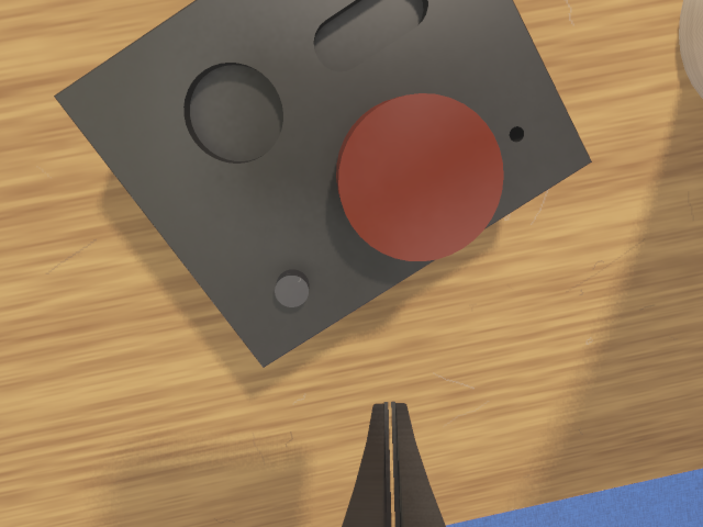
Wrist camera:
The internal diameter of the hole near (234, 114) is 3 cm.
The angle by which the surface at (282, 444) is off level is 0°.
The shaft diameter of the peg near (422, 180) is 5 cm.
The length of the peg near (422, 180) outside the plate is 2 cm.
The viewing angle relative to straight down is 15°.
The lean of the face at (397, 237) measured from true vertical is 90°.
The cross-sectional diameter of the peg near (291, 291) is 1 cm.
